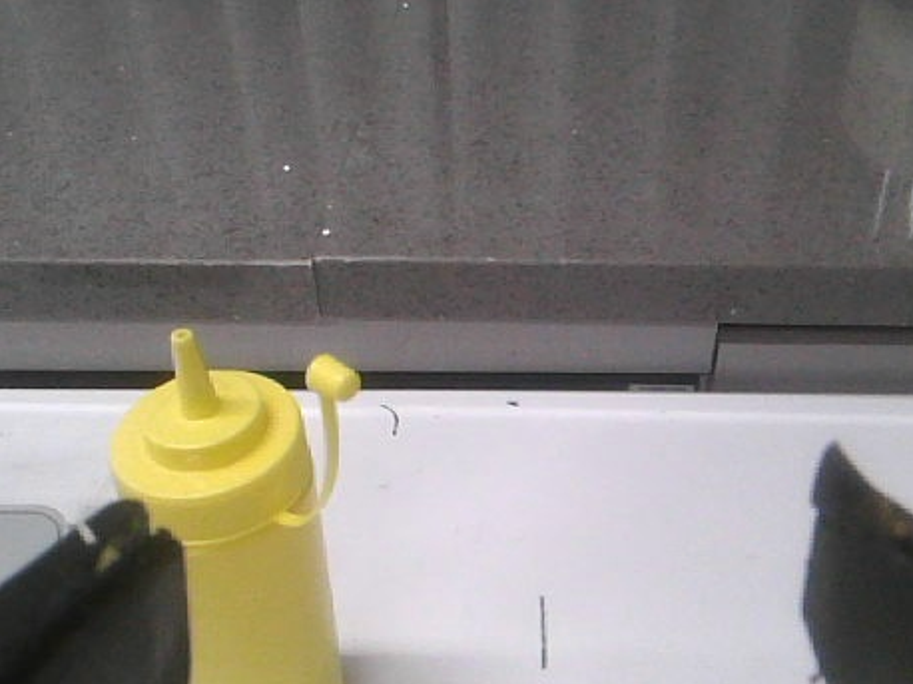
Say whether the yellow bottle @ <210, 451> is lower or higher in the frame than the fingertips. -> Higher
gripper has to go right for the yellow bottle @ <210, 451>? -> No
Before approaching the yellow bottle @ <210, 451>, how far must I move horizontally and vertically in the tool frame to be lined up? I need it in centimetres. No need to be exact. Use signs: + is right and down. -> -8, 8
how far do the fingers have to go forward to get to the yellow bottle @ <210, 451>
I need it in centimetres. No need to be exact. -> 16
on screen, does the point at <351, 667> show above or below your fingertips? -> Below
